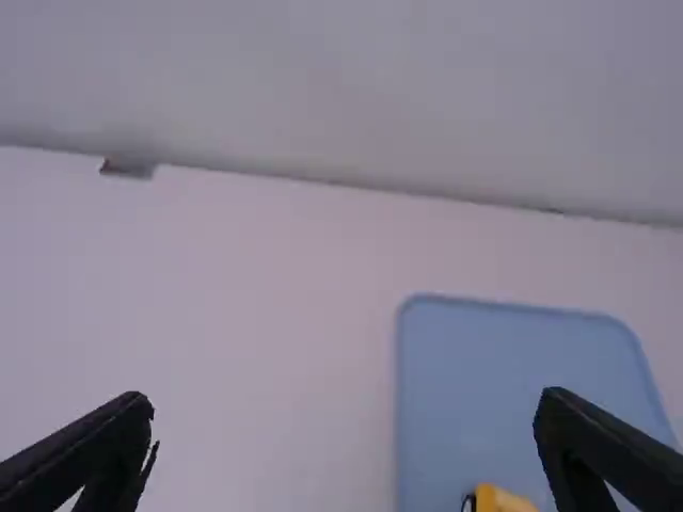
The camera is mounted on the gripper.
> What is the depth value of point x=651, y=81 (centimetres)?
42.3 cm.
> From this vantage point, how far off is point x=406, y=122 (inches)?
19.2 in.
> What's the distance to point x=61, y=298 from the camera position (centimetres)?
42.4 cm.
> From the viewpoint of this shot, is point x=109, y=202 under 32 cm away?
No.
